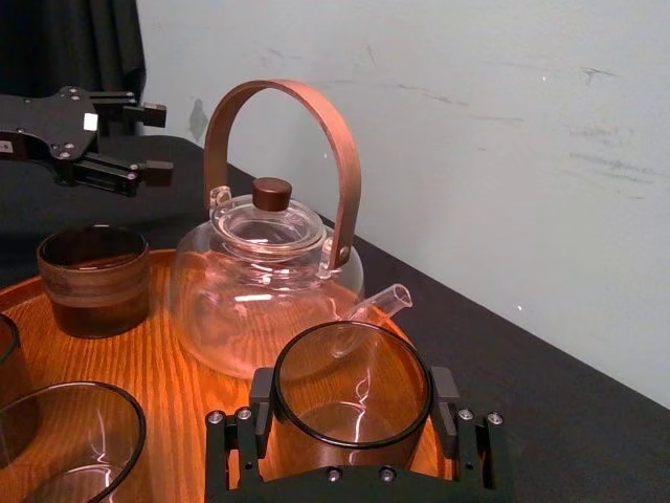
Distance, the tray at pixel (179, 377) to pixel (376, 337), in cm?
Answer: 15.1 cm
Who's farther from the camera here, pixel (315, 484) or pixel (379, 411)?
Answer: pixel (379, 411)
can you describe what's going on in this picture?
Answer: a clear teapot with a curved handle sits on an orange-brown wooden tray with several tinted glasses around it. a dark gripper at the bottom is around one of the glasses, and another robot gripper reaches in from the left. there's a scuffed pale wall behind the dark surface.
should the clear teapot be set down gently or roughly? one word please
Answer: gently
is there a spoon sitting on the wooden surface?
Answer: no, there isn't one
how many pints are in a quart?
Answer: two pints
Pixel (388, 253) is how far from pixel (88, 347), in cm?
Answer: 32.1 cm
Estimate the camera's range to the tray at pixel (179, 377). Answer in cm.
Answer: 27.1 cm
